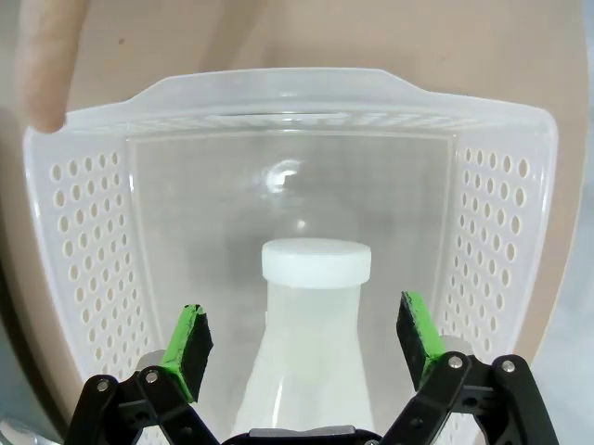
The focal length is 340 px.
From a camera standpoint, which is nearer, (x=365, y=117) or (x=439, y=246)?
(x=365, y=117)

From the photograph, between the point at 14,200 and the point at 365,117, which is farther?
the point at 14,200

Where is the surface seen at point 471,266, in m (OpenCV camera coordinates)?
(0.094, 0.021, 0.168)

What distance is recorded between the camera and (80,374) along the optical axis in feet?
0.464

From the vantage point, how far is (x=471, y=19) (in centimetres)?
16.0

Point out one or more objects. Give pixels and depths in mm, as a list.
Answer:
- flask [315,279]: 118 mm

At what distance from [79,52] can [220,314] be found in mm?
206

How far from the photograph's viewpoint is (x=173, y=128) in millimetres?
173

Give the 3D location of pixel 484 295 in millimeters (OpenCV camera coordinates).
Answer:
(94, 34, 153)

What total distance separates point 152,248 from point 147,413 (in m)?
0.138

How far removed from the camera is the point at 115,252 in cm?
17.9

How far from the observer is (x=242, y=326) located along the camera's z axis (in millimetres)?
215

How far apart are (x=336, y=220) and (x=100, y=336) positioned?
15.3cm

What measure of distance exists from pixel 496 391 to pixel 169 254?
191 millimetres

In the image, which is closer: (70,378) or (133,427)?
(133,427)

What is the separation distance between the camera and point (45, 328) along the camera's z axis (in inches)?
9.10

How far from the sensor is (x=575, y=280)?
0.233 metres

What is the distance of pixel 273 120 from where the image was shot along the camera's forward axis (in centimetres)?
17.3
